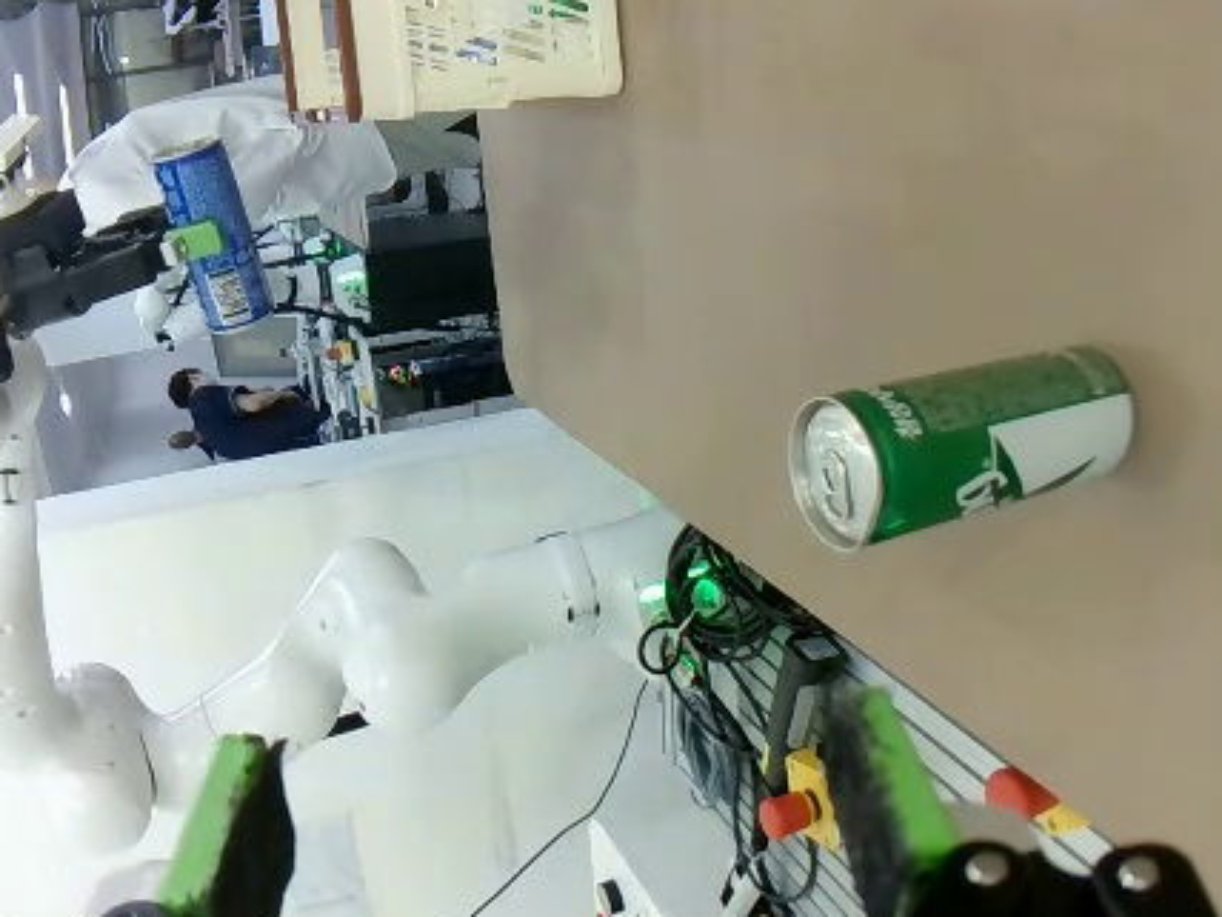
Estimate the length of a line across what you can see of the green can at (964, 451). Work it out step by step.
Physical span ≈ 4.8 cm
Opposite edges: (946, 373), (978, 510)
Span in pixels = √((978 - 946)² + (510 - 373)²) = 141 px
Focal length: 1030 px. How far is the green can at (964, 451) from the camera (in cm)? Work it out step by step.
Distance from the camera = focal length · physical span / span in pixels = 1030 · 4.8 / 141 = 35.1 cm
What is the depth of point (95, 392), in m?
5.660
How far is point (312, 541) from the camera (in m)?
1.993
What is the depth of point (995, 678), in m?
0.465
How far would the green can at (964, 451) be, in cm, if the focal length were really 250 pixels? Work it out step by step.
Distance from the camera = focal length · physical span / span in pixels = 250 · 4.8 / 141 = 8.5 cm
